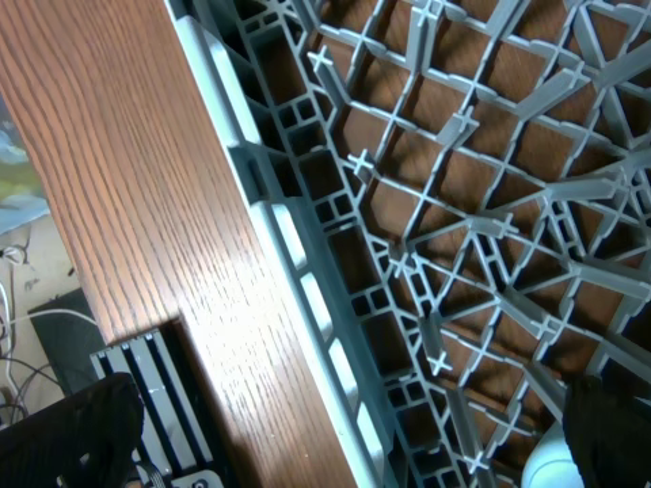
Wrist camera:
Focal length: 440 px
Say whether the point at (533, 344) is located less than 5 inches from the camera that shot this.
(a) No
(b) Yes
(a) No

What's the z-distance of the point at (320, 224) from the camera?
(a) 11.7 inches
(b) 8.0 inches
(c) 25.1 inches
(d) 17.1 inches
(a) 11.7 inches

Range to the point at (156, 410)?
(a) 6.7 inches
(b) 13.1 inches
(b) 13.1 inches

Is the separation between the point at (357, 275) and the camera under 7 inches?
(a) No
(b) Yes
(a) No

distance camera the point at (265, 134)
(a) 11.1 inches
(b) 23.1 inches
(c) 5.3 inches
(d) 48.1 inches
(a) 11.1 inches

